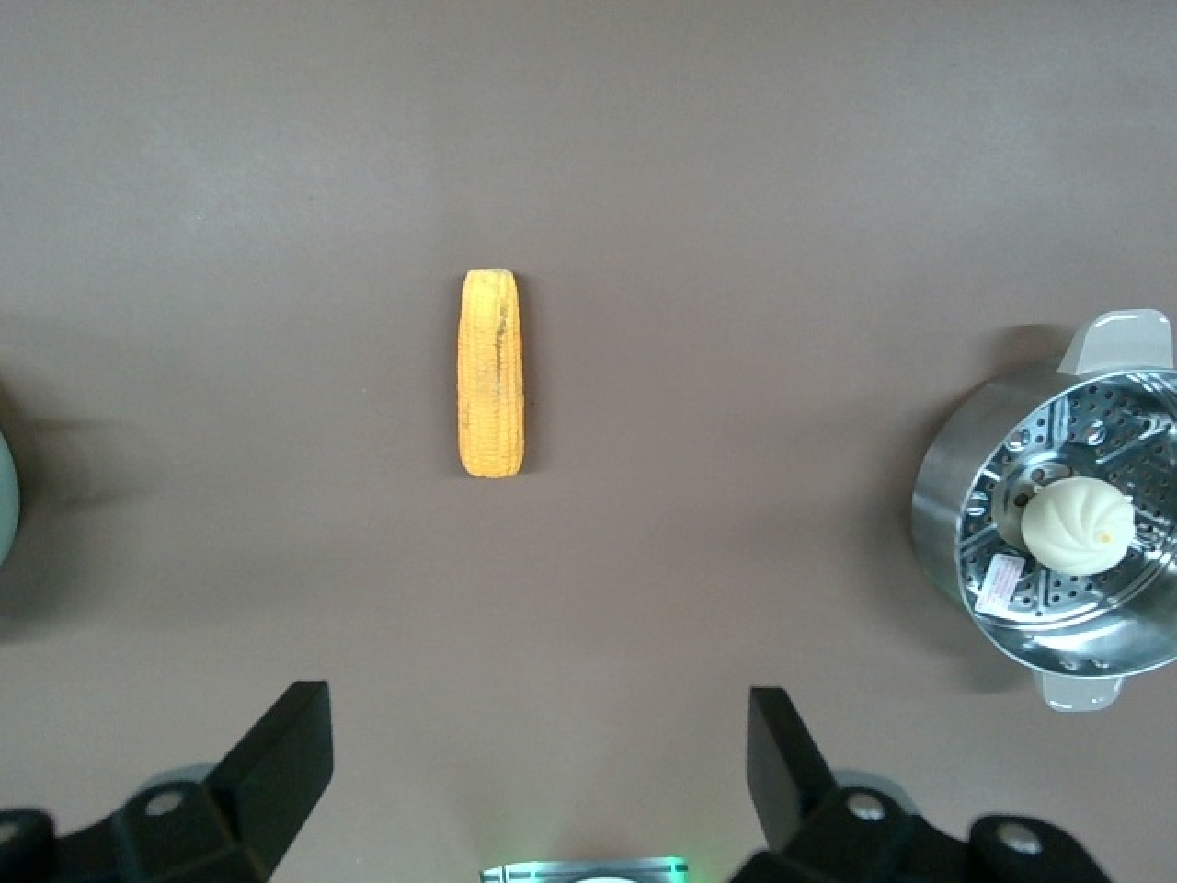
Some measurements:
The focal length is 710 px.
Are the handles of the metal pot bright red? No, they are light grey.
What is the length of the corn located at (x=491, y=370) at its widest or tallest, whichever is longer in meters? ~0.155 meters
Judging by the image, how wide do you think the corn located at (x=491, y=370) is in meters? ~0.048 meters
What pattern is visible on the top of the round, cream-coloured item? Swirled, spiralling folds.
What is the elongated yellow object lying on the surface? An ear of corn.
Guess how far the corn located at (x=491, y=370) is from the lens. Use meters. ~0.514 meters
